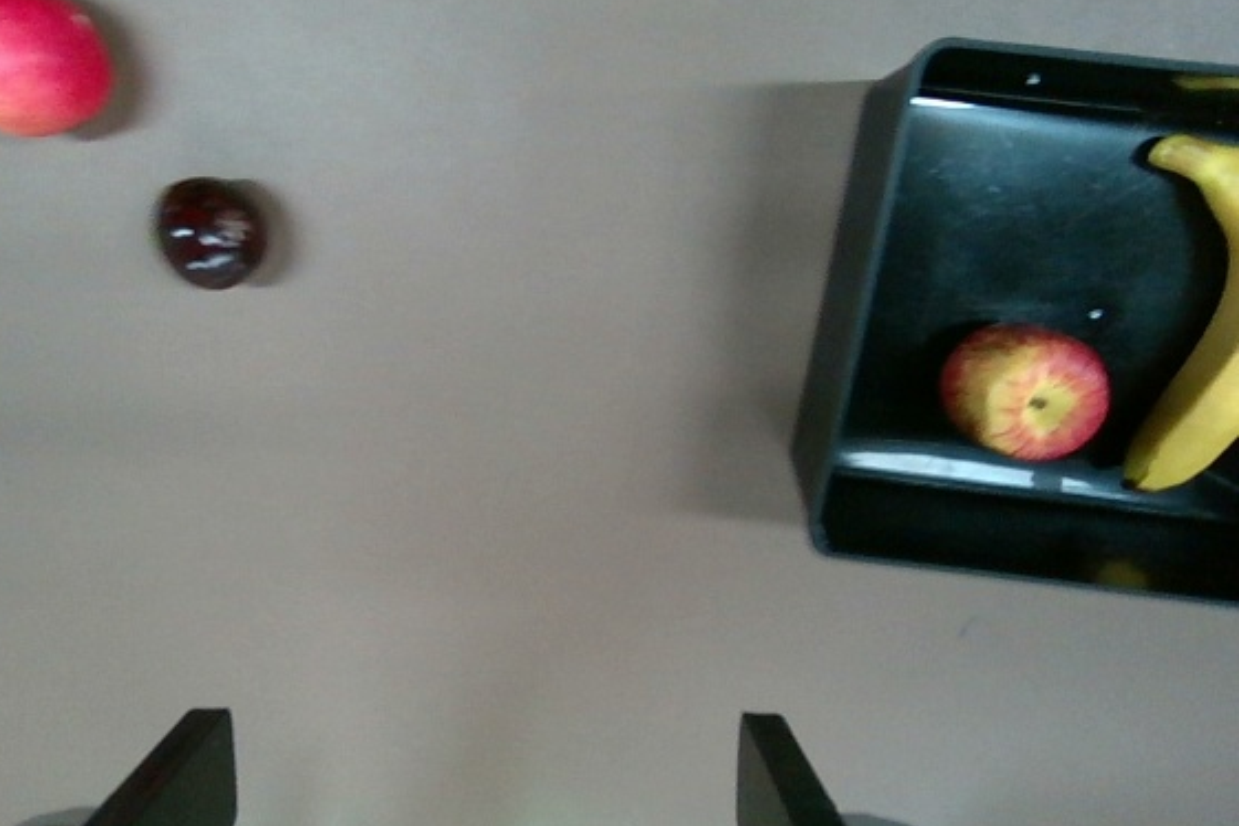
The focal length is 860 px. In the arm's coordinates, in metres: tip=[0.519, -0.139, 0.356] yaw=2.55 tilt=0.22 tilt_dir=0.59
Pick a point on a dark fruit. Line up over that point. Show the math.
Dark fruit: at (210, 235)
Where the gripper would land: (572, 360)
Gap right in the image: about -0.189 m
Gap up in the image: about 0.081 m
Image right, in the arm's axes = (cos(yaw), sin(yaw)) = (cos(2.55), sin(2.55)) = (-0.830, 0.558)
Image up, in the arm's axes = (-sin(yaw), cos(yaw)) = (-0.558, -0.830)
Move = gap right * image right + gap up * image up = -0.189 * (-0.830, 0.558) + 0.081 * (-0.558, -0.830) = (0.112, -0.173) m
New position = tip + move = (0.519, -0.139) + (0.112, -0.173) = (0.631, -0.312) m
Length of the move = sqrt(0.112^2 + (-0.173)^2) = 0.206 m
Lined up already (within 0.02 m)? 0.206 >= 0.02, so no
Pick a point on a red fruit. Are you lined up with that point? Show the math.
Red fruit: at (18, 56)
Where the gripper would land: (572, 360)
Gap right in the image: about -0.269 m
Gap up in the image: about 0.170 m
Image right, in the arm's axes = (cos(yaw), sin(yaw)) = (cos(2.55), sin(2.55)) = (-0.830, 0.558)
Image up, in the arm's axes = (-sin(yaw), cos(yaw)) = (-0.558, -0.830)
Move = gap right * image right + gap up * image up = -0.269 * (-0.830, 0.558) + 0.170 * (-0.558, -0.830) = (0.128, -0.291) m
New position = tip + move = (0.519, -0.139) + (0.128, -0.291) = (0.647, -0.430) m
Length of the move = sqrt(0.128^2 + (-0.291)^2) = 0.318 m
Lined up (within 0.02 m)? 0.318 >= 0.02, so no
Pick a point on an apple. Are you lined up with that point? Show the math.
Apple: at (1028, 389)
Where the gripper would land: (572, 360)
Gap right in the image: about 0.232 m
Gap up in the image: about -0.001 m
Image right, in the arm's axes = (cos(yaw), sin(yaw)) = (cos(2.55), sin(2.55)) = (-0.830, 0.558)
Image up, in the arm's axes = (-sin(yaw), cos(yaw)) = (-0.558, -0.830)
Move = gap right * image right + gap up * image up = 0.232 * (-0.830, 0.558) + (-0.001) * (-0.558, -0.830) = (-0.192, 0.130) m
New position = tip + move = (0.519, -0.139) + (-0.192, 0.130) = (0.327, -0.009) m
Length of the move = sqrt((-0.192)^2 + 0.130^2) = 0.232 m
Lined up (within 0.02 m)? 0.232 >= 0.02, so no
